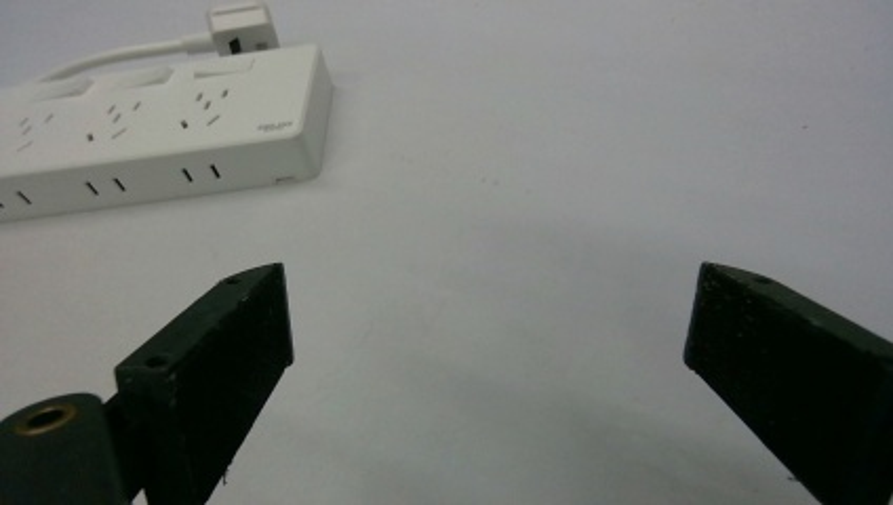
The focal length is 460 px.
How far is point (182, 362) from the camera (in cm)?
6.0
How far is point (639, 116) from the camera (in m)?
0.21
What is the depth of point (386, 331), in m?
0.15
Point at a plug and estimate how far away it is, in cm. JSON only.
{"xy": [241, 24], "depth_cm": 25.9}
